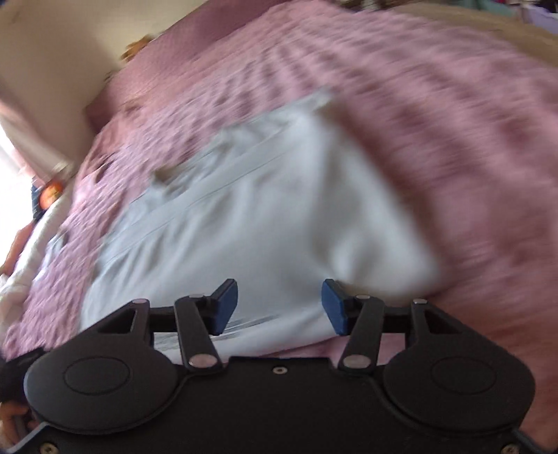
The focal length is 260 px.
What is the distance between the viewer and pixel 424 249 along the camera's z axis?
0.125m

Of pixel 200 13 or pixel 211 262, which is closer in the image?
pixel 211 262

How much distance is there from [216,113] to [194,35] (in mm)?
1527

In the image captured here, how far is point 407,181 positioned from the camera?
0.163 meters

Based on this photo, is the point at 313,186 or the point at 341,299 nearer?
the point at 341,299

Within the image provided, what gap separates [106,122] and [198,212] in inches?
86.24

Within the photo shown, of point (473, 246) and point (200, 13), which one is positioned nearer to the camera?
point (473, 246)

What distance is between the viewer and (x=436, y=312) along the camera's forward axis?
0.247 ft

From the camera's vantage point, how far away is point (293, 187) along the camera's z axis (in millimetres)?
199

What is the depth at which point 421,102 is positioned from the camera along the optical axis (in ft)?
0.640

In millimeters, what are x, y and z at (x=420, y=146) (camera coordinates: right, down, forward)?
(108, -60, 170)

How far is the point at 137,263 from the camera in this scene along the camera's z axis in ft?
0.965

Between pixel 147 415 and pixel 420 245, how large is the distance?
14.1cm

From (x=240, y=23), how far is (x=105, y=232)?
1.728m

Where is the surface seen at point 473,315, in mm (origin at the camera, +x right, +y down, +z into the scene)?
(93, 44, 92)

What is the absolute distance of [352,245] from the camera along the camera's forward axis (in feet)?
0.496

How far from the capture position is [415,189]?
6.12 inches
